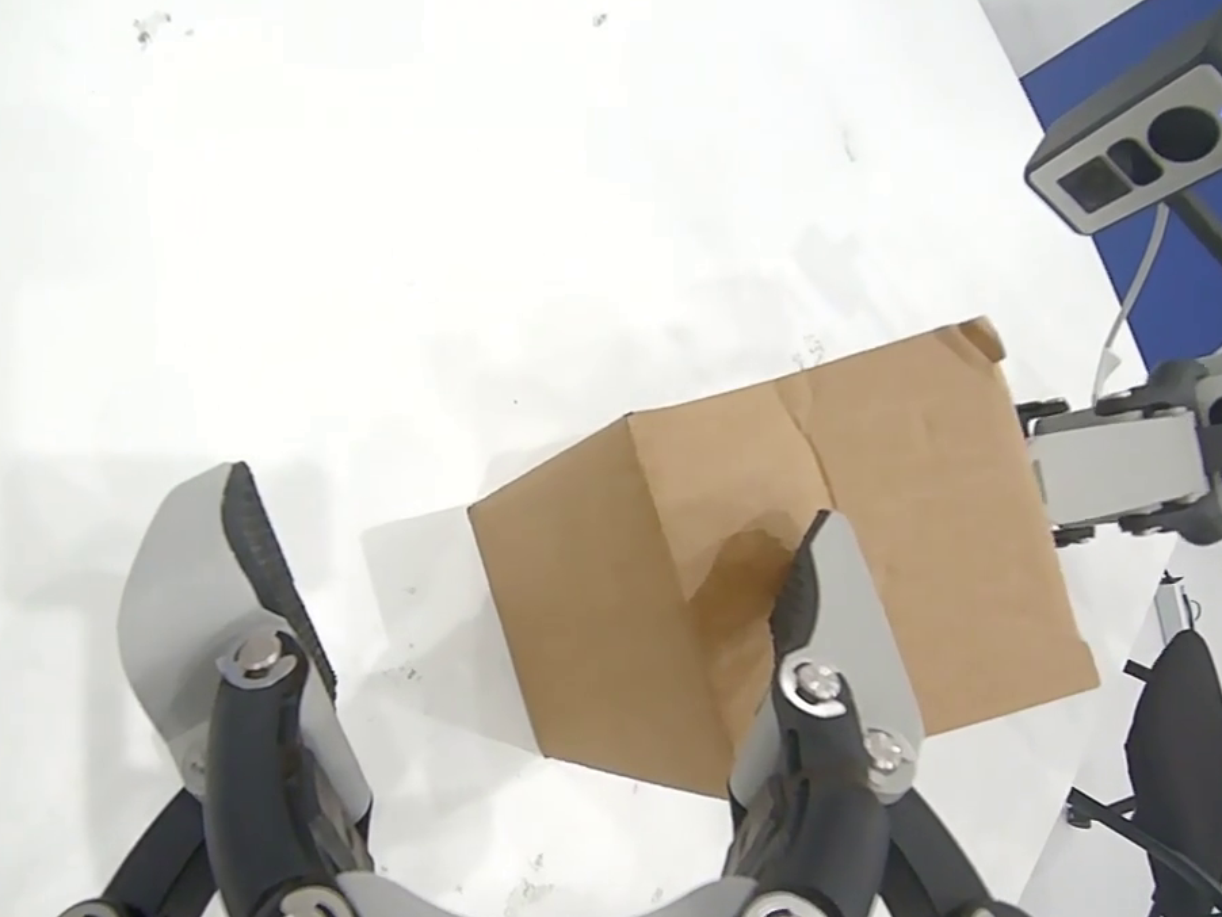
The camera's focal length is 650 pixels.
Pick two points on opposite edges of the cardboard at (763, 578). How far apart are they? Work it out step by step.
Real size ~ 13.2 cm
Opposite edges: (511, 650), (1041, 501)
Apparent size = sqrt((1041 - 511)**2 + (650 - 501)**2) = 551 px
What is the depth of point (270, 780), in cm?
7.3
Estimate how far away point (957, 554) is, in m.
0.13
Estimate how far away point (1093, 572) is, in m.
0.40
